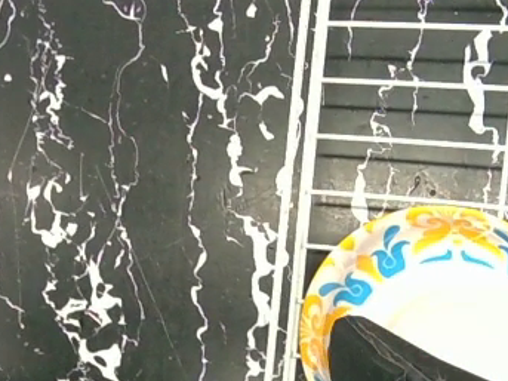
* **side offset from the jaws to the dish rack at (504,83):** right: 169 millimetres
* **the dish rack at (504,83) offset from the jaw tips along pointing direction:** 171 millimetres
